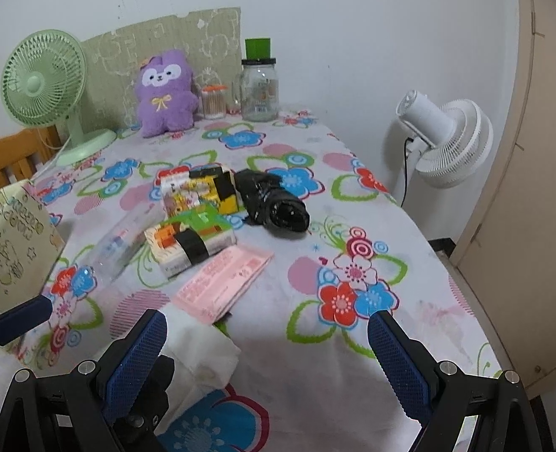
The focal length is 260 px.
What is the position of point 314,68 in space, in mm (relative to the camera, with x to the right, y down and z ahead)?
(99, -417, 591)

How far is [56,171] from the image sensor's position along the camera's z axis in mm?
411

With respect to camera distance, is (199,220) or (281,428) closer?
(281,428)

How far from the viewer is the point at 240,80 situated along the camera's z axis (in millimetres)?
482

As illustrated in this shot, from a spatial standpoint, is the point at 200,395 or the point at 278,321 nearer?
the point at 200,395

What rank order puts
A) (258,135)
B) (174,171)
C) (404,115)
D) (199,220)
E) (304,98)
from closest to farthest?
1. (199,220)
2. (174,171)
3. (258,135)
4. (404,115)
5. (304,98)

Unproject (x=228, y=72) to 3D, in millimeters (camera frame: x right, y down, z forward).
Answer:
(-120, -388, 563)

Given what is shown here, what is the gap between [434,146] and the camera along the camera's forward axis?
0.590 meters

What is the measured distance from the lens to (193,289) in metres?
0.184

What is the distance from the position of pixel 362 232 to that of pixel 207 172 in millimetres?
167

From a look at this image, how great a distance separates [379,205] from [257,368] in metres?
0.227

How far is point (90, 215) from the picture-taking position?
278mm

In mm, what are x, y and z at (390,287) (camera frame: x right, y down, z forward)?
(97, 51, 202)

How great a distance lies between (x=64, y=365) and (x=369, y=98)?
2.764ft

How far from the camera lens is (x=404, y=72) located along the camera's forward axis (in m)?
0.617

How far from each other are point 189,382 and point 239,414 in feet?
0.123

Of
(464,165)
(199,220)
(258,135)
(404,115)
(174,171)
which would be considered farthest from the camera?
(404,115)

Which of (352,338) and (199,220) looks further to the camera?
(199,220)

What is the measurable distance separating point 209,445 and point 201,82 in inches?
27.17

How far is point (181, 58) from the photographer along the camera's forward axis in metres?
0.483

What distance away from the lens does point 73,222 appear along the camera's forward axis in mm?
268

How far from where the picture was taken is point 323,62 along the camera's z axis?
1.916ft

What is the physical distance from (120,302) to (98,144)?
46.5 cm
